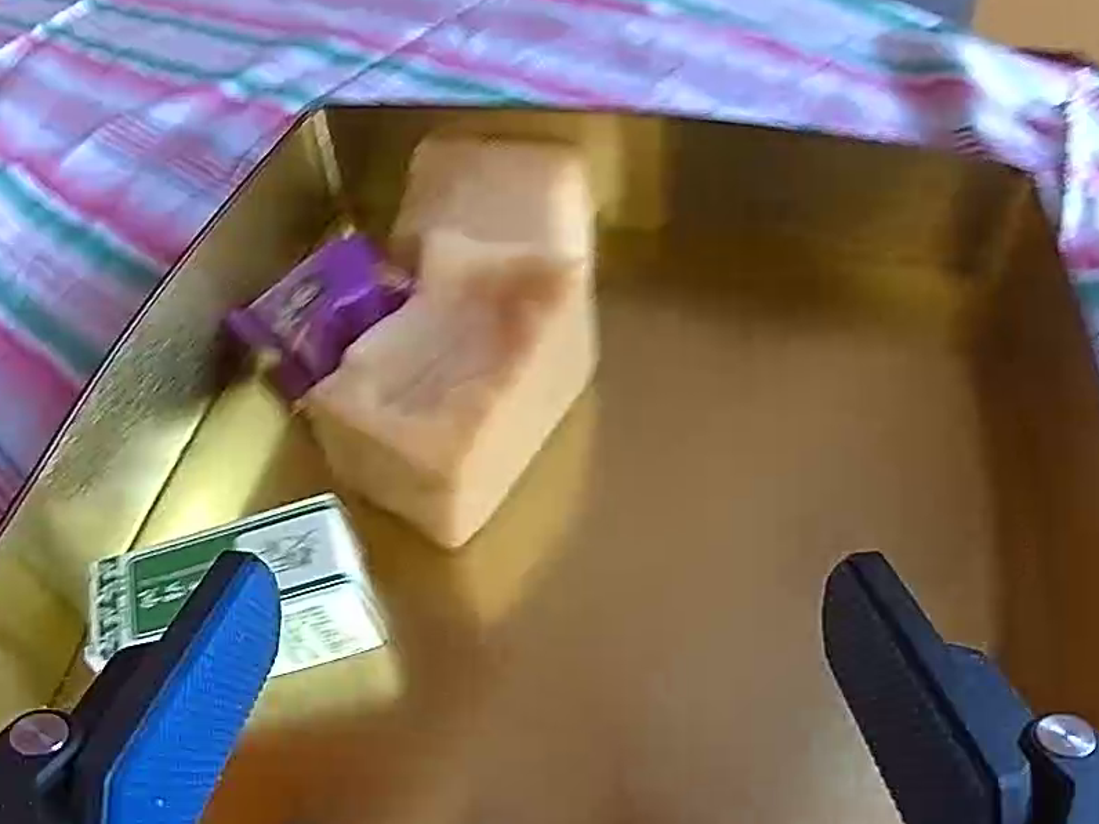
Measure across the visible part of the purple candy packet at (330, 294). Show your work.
Real size ≈ 5.3 cm
Edge pixels: (264, 358), (378, 248)
Size in the image = √((378 − 264)² + (358 − 248)²) = 158 px
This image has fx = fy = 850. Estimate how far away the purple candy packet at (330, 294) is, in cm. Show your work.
Depth = focal length × real size / size in the image = 850 × 5.3 / 158 = 28.5 cm
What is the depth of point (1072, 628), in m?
0.185
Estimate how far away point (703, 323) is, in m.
0.291
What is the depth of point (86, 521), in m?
0.212
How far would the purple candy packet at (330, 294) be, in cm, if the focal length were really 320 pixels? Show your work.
Depth = focal length × real size / size in the image = 320 × 5.3 / 158 = 10.7 cm
